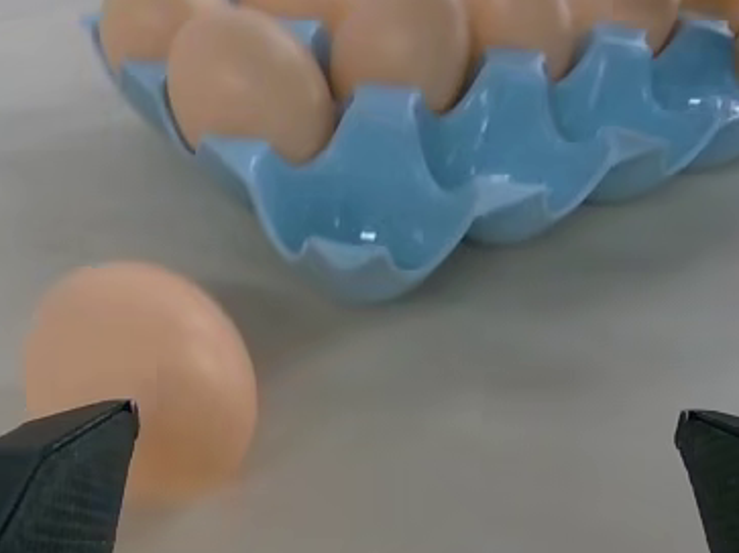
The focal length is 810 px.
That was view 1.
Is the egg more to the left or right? Left
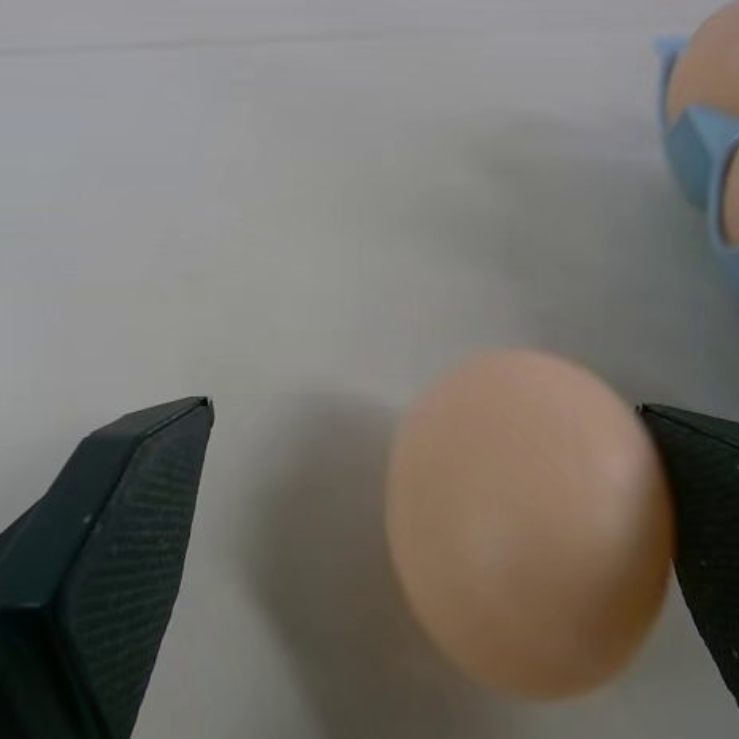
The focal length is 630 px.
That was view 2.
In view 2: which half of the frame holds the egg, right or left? Right
